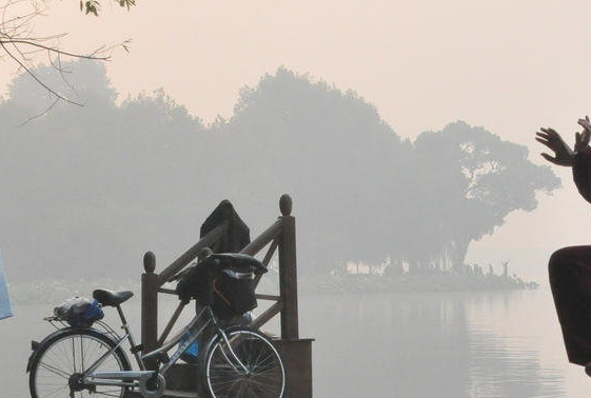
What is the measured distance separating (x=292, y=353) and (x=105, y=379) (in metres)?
1.44

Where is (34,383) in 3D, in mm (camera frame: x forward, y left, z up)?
(9681, 1732, -1226)

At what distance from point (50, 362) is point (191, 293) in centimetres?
116

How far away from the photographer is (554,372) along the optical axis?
60.4 m

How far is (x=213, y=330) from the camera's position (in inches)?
406

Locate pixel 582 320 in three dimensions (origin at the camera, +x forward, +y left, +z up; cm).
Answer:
(572, -111, -47)

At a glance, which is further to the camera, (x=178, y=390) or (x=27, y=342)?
(x=27, y=342)

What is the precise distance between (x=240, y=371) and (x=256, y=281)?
0.66m

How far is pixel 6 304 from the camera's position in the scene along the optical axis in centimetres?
894

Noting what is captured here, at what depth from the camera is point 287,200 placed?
1093 cm

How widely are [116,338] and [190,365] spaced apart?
2.63 feet

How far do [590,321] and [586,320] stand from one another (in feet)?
0.06

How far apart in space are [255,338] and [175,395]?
0.77m

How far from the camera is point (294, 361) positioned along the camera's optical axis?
1067 centimetres

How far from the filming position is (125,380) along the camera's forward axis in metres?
10.1

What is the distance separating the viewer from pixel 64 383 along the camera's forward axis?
10007mm

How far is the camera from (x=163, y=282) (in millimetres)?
11090

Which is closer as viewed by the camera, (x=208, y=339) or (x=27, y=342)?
(x=208, y=339)

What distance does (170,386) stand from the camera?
11.0 metres

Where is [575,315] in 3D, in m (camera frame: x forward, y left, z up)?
(5.73, -1.09, -0.45)
